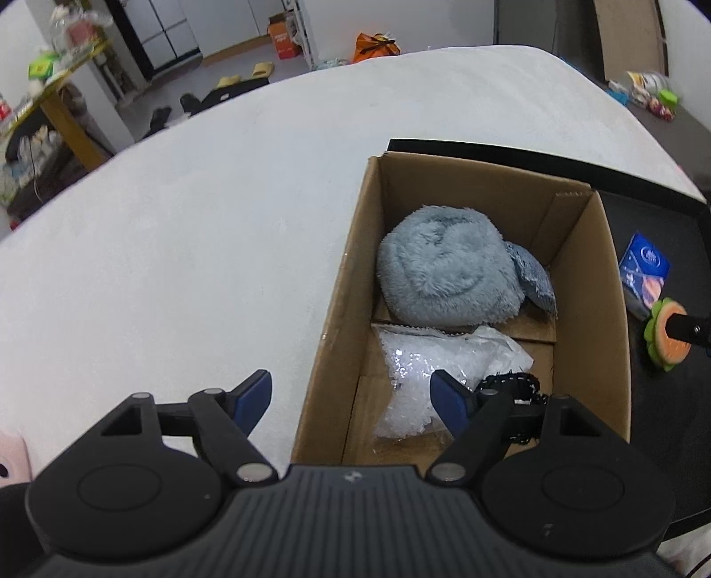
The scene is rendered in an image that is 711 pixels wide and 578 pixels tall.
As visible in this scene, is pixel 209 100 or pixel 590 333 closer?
pixel 590 333

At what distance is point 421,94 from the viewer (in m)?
0.370

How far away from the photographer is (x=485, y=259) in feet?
0.536

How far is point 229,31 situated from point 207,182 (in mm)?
2162

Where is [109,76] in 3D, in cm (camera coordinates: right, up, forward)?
(-187.5, 170.9, 160.8)

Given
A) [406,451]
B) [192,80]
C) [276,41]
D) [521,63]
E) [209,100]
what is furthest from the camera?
[192,80]

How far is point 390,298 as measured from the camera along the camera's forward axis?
18.7cm

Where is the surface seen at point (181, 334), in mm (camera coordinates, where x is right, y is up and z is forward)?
(-147, -32, 260)

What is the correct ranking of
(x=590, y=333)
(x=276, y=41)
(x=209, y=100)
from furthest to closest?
(x=276, y=41) → (x=209, y=100) → (x=590, y=333)

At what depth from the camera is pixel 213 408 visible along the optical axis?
8.4 cm

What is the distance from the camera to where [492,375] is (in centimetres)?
15.4

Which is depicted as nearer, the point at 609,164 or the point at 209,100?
the point at 609,164

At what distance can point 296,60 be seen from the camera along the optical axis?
4.631 feet

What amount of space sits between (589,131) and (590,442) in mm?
411

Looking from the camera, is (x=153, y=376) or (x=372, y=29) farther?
(x=372, y=29)

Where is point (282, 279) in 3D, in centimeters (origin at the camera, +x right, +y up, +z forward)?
(-5.6, 1.4, 26.6)

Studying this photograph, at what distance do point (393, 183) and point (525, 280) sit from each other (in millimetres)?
96

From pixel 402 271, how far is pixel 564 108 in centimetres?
37.7

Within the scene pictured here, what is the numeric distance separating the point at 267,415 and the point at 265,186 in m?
0.231

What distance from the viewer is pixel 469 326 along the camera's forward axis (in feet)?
0.572

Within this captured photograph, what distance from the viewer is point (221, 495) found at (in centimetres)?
5.0

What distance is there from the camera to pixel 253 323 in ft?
0.827

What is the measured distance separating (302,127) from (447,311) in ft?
1.046
